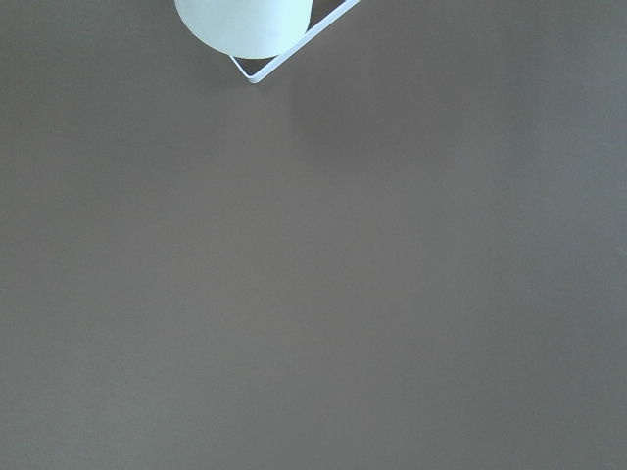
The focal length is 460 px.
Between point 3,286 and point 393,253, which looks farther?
point 3,286

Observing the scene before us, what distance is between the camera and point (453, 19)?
0.326m

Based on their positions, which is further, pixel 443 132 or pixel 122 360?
pixel 122 360

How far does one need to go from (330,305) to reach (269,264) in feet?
0.182

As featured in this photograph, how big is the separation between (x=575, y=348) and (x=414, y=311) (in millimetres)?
120

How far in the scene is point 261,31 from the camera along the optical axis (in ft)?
0.762

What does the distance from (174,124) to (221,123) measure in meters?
0.036

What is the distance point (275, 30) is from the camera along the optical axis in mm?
234

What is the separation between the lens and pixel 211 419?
1.170 feet

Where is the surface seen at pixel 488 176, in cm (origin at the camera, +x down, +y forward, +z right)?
(-4.4, 33.1, 12.7)

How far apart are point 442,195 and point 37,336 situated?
0.334 metres

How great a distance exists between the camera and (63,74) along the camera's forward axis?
0.347m

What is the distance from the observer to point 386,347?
34.4 centimetres

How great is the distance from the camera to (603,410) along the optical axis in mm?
336

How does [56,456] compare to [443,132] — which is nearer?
[443,132]

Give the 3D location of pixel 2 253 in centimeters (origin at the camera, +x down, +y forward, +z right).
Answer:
(1.2, 35.9, -24.7)

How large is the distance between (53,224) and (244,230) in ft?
0.495

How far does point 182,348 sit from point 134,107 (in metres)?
0.188

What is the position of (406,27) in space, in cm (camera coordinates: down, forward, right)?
(-15.1, 32.8, 6.6)

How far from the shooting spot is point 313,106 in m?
0.336

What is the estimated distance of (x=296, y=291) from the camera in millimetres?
346
